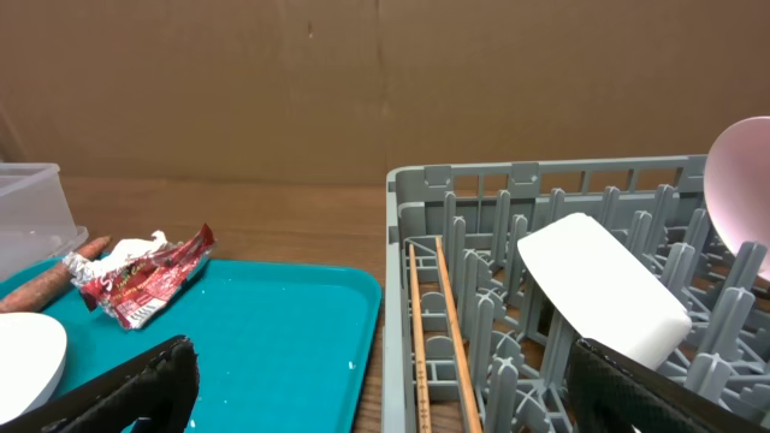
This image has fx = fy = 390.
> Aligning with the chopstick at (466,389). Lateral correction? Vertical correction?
right by 5.3 centimetres, then down by 13.3 centimetres
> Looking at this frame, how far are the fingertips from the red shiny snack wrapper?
approx. 37.2 centimetres
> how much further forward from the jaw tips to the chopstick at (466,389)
approx. 10.8 centimetres
